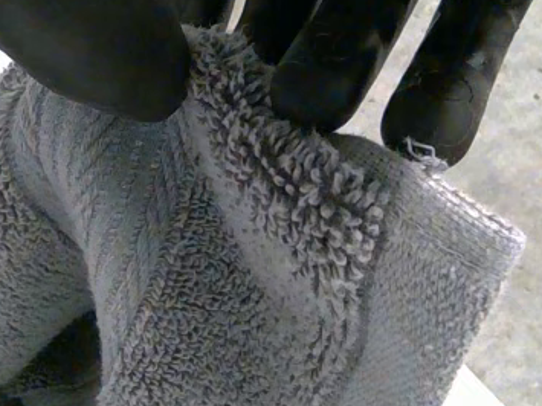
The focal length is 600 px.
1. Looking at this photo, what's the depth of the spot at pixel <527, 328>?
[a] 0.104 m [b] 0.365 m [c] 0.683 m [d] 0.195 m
[c]
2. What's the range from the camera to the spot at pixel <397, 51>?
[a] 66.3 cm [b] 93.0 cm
[a]
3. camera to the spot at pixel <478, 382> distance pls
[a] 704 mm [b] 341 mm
[a]
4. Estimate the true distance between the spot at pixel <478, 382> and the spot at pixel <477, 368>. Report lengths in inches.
0.6 in.
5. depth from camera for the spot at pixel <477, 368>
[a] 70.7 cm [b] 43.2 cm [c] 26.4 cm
[a]
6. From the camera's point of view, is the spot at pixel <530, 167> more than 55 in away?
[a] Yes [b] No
[b]
